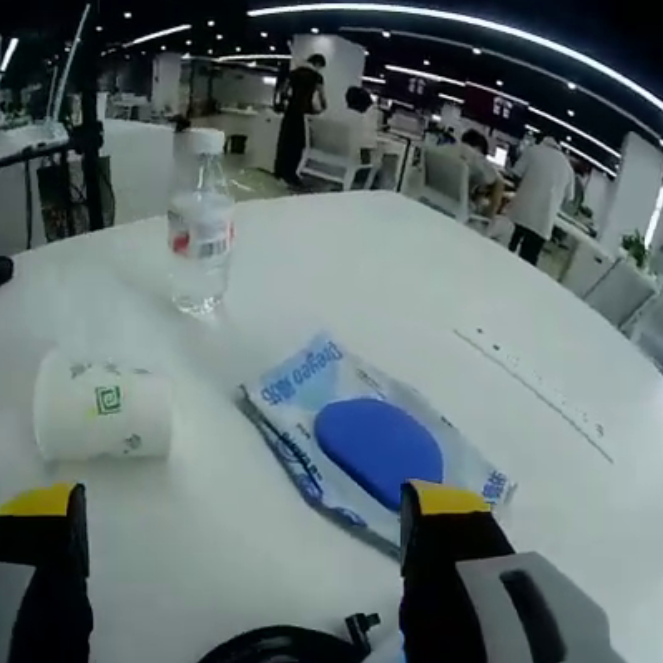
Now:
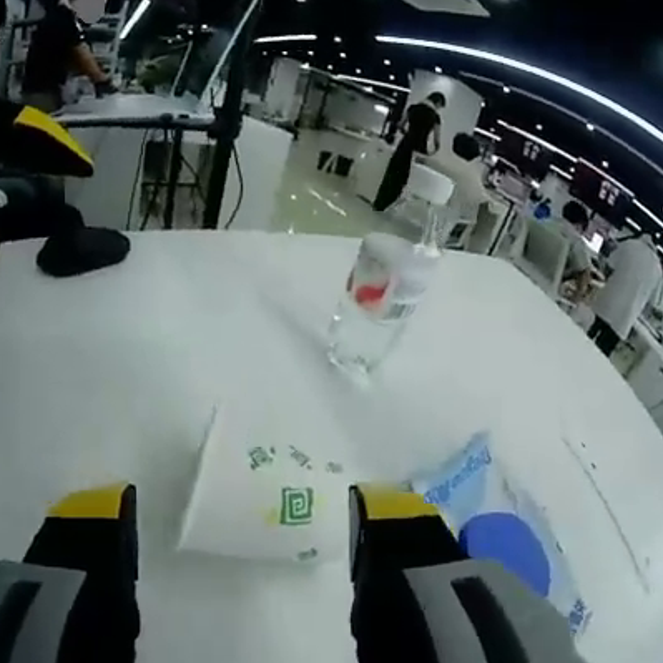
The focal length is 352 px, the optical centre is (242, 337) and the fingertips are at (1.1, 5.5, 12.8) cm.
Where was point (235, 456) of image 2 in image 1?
[60, 375]
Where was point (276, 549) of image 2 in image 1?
[107, 441]
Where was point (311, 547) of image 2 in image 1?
[133, 434]
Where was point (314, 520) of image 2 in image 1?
[126, 409]
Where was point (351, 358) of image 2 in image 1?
[194, 302]
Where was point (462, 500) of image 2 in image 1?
[311, 394]
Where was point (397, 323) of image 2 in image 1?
[217, 260]
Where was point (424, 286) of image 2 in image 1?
[226, 224]
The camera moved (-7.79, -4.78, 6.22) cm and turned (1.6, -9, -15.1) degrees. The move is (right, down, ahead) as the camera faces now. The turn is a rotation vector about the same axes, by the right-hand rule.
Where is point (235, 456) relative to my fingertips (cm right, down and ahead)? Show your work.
Same point in image 1: (60, 375)
Lens distortion: too large to triangulate
Depth ~ 14.2 cm
Right of the camera ~ -0.3 cm
Down from the camera ~ 5.0 cm
From the fingertips = (right, down, depth) - fingertips = (-0.3, 5.0, 14.2) - (1.1, 5.5, 12.8) = (-1.4, -0.5, 1.4) cm
Between the fingers? maybe
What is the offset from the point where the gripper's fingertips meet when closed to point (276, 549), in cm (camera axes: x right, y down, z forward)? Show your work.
Same point in image 1: (107, 441)
Lens distortion: too large to triangulate
Depth ~ 13.4 cm
Right of the camera ~ 1.5 cm
Down from the camera ~ 9.3 cm
From the fingertips = (right, down, depth) - fingertips = (1.5, 9.3, 13.4) - (1.1, 5.5, 12.8) = (0.4, 3.8, 0.6) cm
Between the fingers? no
